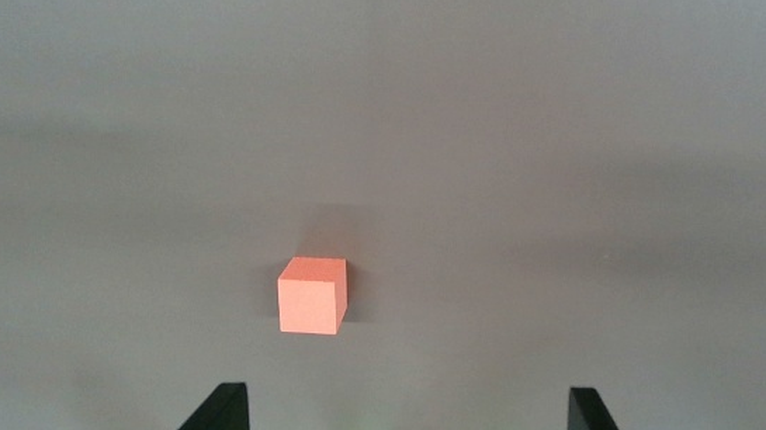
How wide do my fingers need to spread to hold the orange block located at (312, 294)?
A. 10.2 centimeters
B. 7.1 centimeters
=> B.
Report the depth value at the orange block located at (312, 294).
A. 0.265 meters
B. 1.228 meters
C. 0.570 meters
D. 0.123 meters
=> C.
